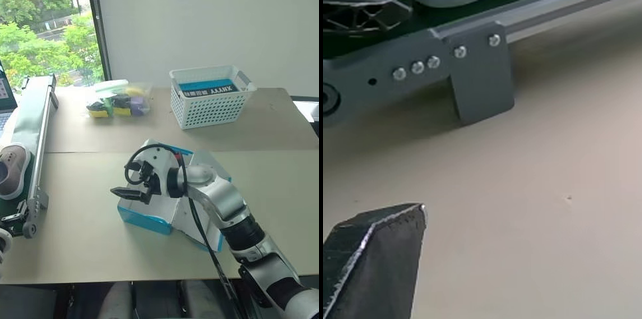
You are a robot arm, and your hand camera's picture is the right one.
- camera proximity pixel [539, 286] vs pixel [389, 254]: pixel [389, 254]
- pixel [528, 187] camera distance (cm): 30.0
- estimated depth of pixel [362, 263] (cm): 7.3
